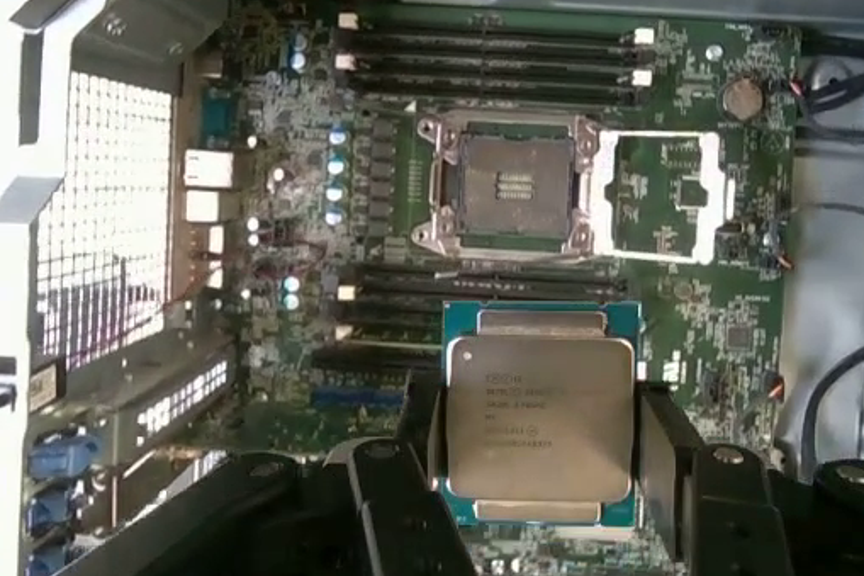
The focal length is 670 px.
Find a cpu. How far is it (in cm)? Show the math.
Location: (535, 418)
Opposite edges: (534, 521), (537, 304)
Apparent span = √((537 - 534)² + (521 - 304)²) = 217 px
Physical span ≈ 5.0 cm
Depth = focal length · physical span / apparent span = 670 · 5.0 / 217 = 15.4 cm
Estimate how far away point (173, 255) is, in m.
0.319
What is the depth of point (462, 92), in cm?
34.6
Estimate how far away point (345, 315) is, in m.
0.339
